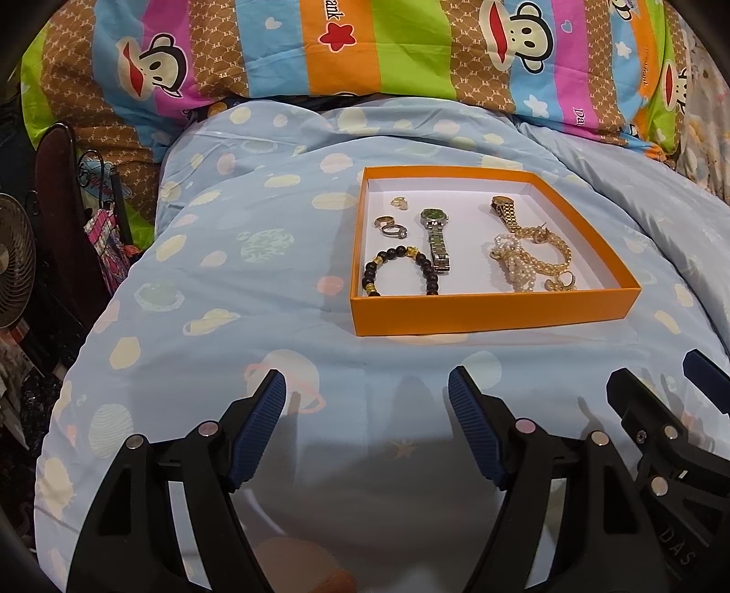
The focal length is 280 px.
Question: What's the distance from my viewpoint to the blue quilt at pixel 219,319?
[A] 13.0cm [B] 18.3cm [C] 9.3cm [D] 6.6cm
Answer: [B]

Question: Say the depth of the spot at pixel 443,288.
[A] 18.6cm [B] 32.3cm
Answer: [A]

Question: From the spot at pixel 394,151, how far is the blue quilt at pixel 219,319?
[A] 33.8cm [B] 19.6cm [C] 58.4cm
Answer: [A]

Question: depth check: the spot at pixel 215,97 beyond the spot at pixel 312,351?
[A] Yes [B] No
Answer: [A]

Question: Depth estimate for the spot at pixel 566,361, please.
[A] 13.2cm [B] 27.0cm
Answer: [A]

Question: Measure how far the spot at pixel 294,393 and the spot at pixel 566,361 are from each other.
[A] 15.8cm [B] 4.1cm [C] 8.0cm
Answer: [A]

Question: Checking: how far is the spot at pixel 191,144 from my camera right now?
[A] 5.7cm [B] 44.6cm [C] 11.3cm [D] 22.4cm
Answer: [B]

